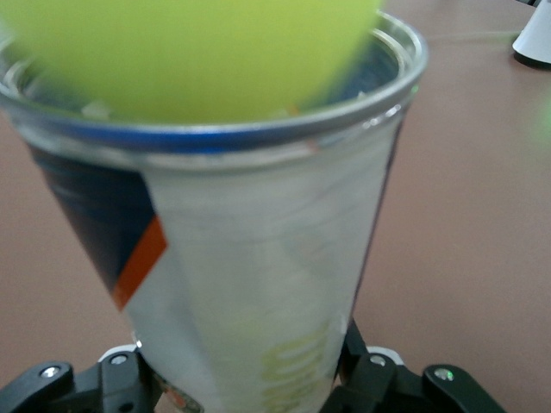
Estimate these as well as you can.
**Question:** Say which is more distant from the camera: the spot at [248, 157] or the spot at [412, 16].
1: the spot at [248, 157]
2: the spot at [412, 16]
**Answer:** 2

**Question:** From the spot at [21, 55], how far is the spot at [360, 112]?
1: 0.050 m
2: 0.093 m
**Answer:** 2

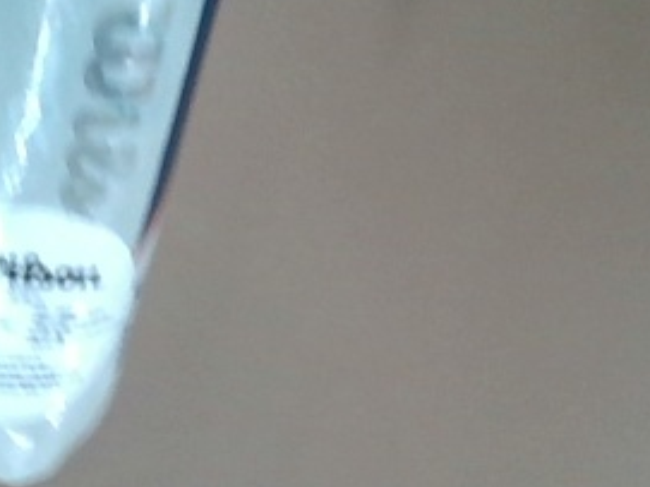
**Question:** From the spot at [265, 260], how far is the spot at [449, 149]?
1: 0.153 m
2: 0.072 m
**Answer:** 2

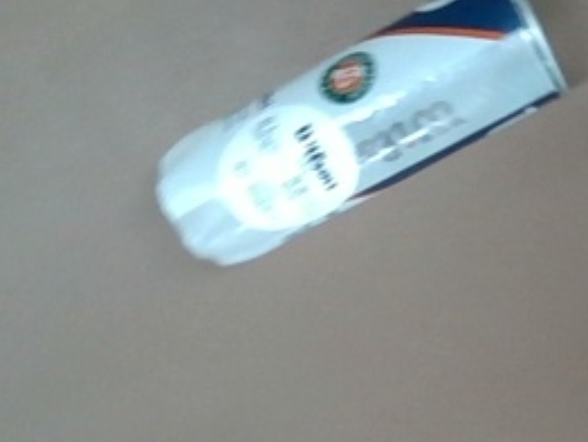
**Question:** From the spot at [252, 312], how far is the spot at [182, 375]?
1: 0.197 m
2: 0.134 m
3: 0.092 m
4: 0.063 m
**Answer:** 4

